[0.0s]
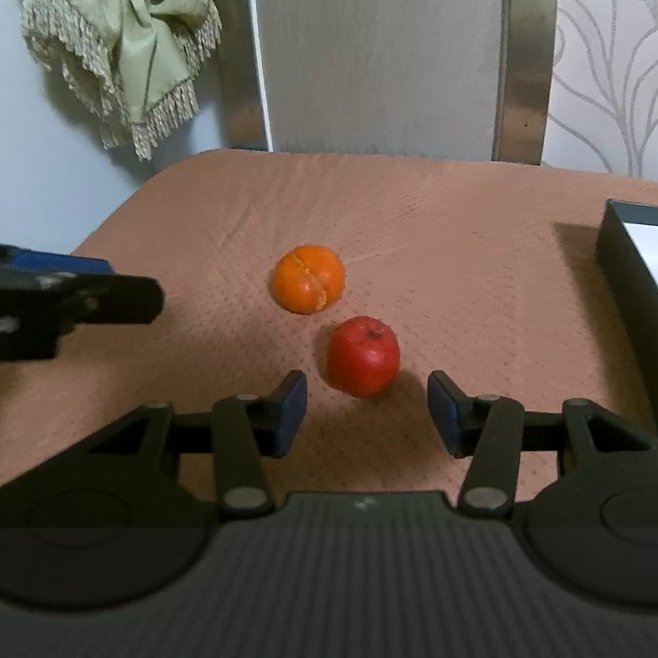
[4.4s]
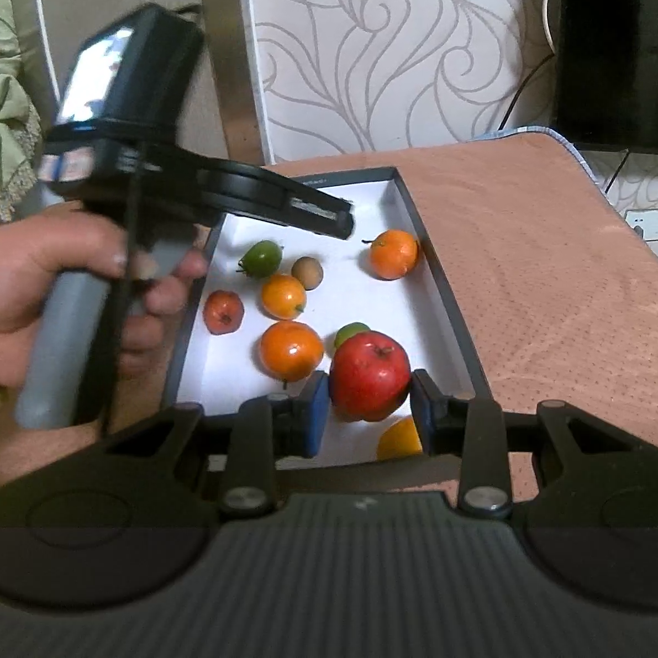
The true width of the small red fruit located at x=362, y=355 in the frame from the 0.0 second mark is 0.033 metres.
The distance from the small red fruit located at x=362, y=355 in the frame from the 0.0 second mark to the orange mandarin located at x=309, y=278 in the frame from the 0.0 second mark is 0.062 metres.
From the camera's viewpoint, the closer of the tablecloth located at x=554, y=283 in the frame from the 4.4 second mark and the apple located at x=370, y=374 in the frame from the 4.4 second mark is the apple.
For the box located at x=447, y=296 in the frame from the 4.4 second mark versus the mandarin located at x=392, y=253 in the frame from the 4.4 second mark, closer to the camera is the box.
